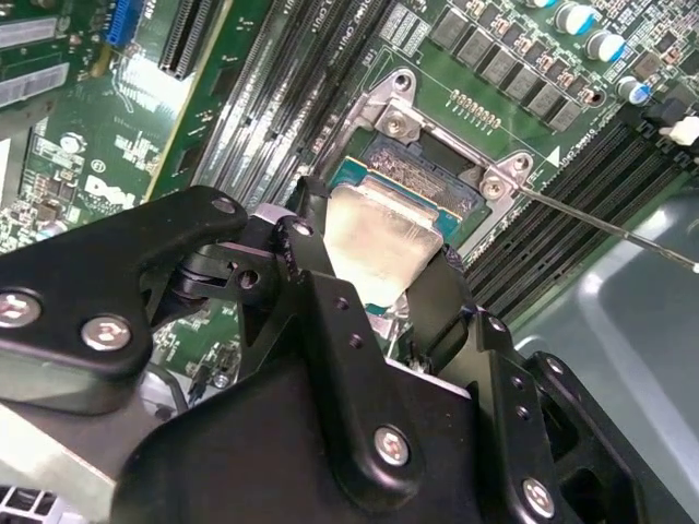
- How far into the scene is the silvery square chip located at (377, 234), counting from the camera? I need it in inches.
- The depth is 5.7 in.
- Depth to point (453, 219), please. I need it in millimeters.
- About 146 mm.
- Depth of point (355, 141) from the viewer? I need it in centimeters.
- It's 16.0 cm away.
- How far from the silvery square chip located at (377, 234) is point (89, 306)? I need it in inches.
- They're about 3.8 in apart.
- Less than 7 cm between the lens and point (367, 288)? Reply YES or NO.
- NO
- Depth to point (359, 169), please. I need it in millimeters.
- Depth: 136 mm.
